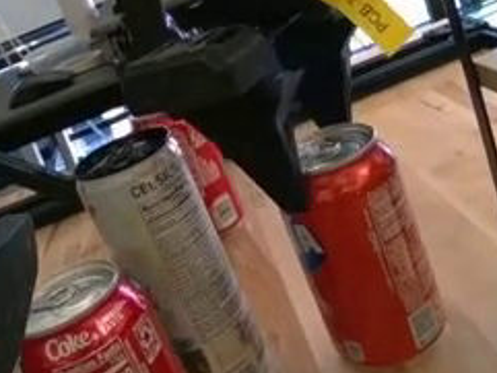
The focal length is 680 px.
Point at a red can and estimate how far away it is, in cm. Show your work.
Pixel: (357, 233)
Edge pixels: (321, 129), (397, 362)
Apparent size = √((397 − 321)² + (362 − 129)²) = 245 px
True size ≈ 13.0 cm
Distance = focal length × true size ÷ apparent size = 680 × 13.0 ÷ 245 = 36.1 cm
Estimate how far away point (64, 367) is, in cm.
27.7
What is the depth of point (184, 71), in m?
0.254
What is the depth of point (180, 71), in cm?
25.5
